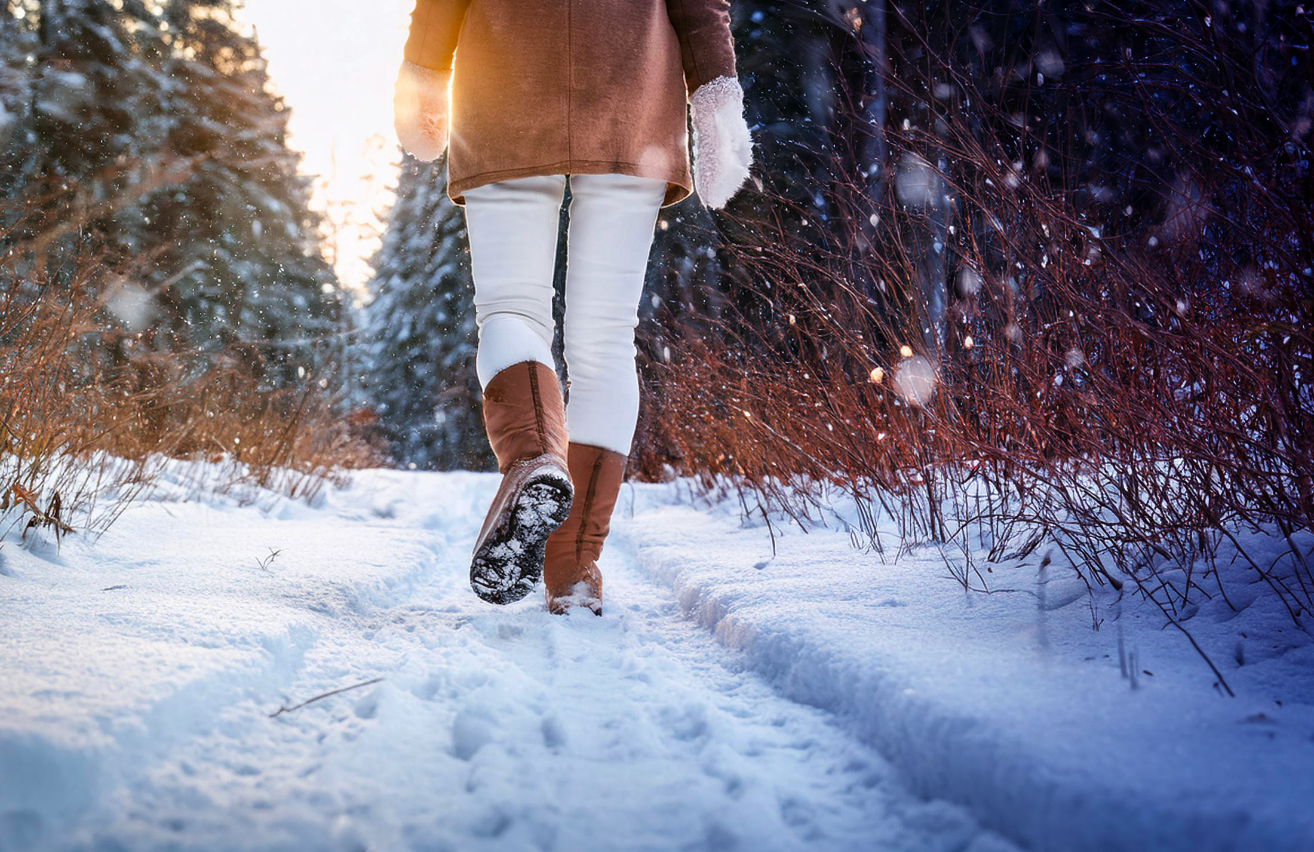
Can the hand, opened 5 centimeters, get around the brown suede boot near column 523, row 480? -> no
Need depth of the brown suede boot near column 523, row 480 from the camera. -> 131 centimeters
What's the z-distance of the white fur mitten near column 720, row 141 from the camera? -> 156 centimeters
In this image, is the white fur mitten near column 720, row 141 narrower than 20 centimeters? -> yes
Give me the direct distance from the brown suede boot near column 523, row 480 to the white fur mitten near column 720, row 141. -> 71 centimeters
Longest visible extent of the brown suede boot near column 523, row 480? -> 37 centimeters
